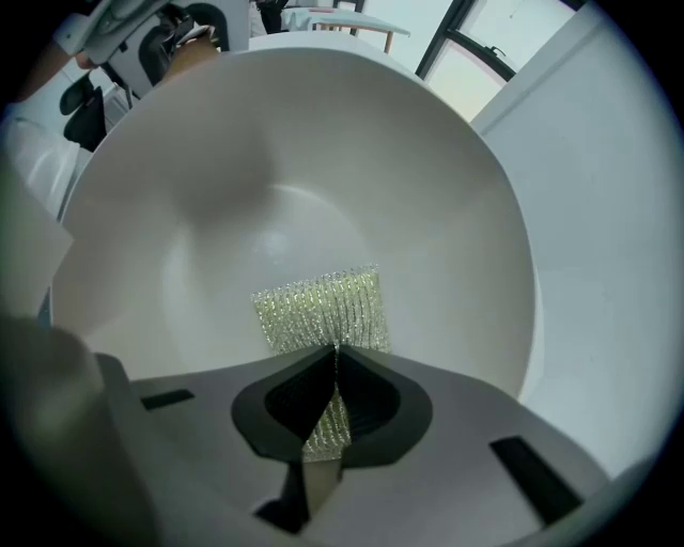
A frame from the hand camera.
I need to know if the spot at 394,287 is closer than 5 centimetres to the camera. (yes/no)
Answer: no
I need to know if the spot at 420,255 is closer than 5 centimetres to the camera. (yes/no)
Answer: no
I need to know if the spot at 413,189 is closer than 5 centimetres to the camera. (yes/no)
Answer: no
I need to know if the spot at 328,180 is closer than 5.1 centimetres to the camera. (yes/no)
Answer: no
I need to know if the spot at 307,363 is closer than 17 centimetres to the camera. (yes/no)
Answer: yes
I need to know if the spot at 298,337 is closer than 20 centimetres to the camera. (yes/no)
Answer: yes
